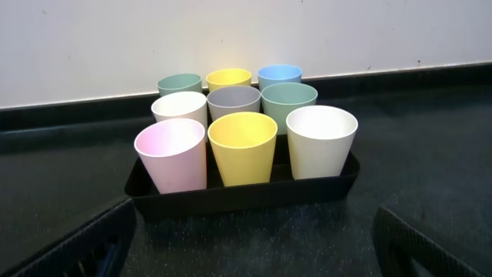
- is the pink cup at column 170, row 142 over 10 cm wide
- nope
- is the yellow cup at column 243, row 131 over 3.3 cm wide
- yep
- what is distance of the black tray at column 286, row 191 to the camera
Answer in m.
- 0.272 m
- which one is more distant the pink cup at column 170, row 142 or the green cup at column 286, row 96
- the green cup
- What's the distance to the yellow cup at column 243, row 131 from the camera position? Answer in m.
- 0.298 m
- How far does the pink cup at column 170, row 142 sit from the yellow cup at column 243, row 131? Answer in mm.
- 86 mm
